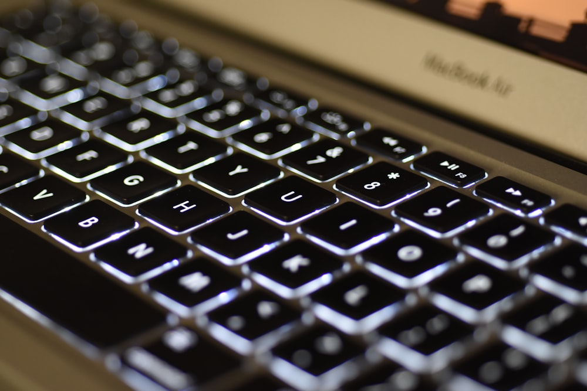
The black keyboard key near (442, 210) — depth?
20.3 cm
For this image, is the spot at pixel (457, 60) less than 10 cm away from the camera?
no
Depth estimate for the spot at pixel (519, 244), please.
19.3 cm
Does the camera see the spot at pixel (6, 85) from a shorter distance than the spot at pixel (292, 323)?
no
